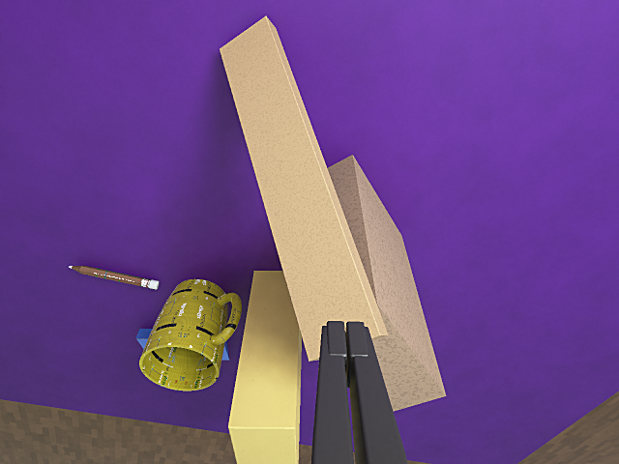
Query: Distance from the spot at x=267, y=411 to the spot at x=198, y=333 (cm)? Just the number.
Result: 11
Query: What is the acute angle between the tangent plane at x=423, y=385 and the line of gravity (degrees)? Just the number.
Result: 90
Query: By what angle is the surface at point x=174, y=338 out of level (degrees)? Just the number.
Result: 90
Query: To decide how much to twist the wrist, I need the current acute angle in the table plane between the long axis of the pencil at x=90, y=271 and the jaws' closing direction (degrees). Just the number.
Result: 16
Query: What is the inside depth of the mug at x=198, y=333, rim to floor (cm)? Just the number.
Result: 9
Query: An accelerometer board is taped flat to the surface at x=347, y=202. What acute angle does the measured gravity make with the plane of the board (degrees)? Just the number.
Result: 0
